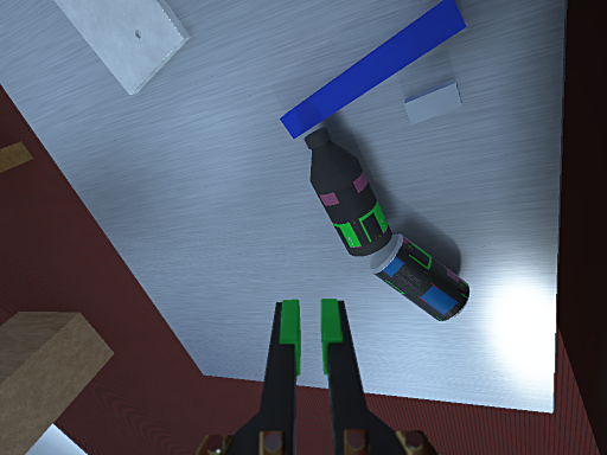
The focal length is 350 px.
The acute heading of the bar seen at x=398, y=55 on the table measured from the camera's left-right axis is 37°.
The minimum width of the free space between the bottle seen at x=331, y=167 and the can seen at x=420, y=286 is 0.009 metres.
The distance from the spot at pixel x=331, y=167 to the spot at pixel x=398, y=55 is 0.133 metres.
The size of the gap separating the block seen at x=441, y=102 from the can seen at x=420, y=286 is 0.146 metres.
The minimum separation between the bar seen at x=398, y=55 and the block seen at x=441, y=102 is 0.032 metres.
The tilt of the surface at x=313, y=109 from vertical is 90°.
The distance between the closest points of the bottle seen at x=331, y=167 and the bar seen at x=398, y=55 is 0.005 metres.
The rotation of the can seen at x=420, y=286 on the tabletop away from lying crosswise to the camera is 32°.
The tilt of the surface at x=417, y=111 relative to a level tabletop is 0°.
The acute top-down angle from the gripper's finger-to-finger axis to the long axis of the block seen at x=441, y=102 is 26°.
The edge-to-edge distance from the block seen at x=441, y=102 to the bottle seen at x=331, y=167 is 0.071 metres.
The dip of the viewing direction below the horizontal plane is 51°.
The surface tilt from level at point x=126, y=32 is 0°.
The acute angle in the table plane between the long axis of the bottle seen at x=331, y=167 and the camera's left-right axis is 61°.
